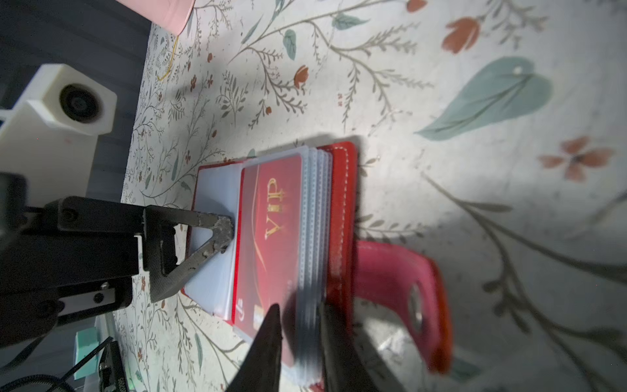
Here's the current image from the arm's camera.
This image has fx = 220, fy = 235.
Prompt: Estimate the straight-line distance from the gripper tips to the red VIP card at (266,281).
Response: 23 millimeters.

